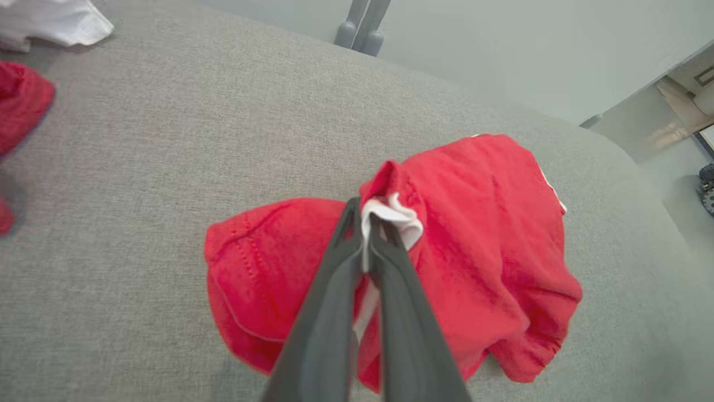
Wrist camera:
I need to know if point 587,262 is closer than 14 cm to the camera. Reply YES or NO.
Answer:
NO.
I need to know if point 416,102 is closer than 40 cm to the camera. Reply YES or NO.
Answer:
YES.
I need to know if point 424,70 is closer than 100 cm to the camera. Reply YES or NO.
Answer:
YES.
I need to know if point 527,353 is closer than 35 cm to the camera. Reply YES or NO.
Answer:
YES.
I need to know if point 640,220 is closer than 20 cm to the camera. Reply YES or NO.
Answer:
NO.
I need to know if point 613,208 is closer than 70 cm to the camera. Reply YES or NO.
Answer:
YES.
